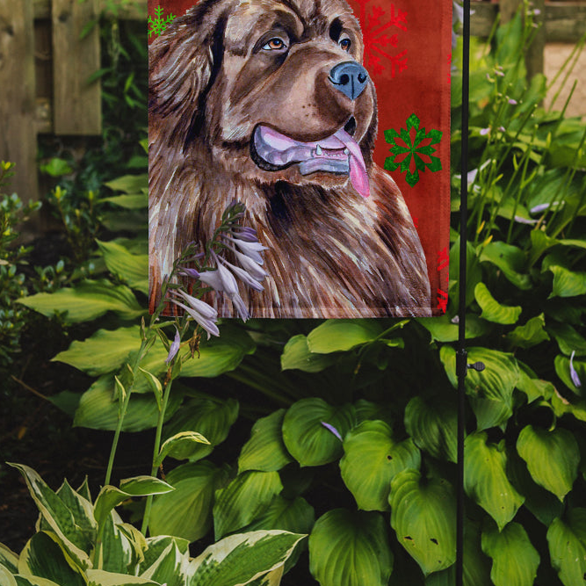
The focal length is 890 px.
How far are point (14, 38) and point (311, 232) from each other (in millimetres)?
1981

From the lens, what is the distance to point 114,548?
66.4 inches

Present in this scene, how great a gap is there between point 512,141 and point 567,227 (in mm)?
288

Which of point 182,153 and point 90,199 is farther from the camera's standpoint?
point 90,199

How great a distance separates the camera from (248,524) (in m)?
2.00

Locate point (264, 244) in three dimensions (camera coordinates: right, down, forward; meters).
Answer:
(-0.06, -0.10, 1.87)

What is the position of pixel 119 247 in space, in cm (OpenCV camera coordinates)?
(-50, -13, 258)

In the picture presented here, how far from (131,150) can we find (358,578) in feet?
7.06

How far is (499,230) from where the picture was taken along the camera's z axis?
2.56 m

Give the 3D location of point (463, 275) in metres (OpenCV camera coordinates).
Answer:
(0.36, -0.04, 1.89)

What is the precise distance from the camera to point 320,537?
196 centimetres

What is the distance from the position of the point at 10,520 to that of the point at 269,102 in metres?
1.34

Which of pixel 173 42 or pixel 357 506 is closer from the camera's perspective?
pixel 173 42

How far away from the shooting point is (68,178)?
11.4 ft

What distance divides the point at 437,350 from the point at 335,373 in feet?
0.87

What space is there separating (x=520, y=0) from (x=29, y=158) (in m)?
1.99

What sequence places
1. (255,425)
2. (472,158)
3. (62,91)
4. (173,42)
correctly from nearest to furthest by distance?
1. (173,42)
2. (255,425)
3. (472,158)
4. (62,91)

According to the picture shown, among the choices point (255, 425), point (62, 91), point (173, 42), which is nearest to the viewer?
point (173, 42)

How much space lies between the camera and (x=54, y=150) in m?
3.50

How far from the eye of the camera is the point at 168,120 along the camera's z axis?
1810mm

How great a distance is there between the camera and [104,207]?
3423 millimetres

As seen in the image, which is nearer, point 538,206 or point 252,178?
point 252,178

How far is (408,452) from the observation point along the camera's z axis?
6.66 feet
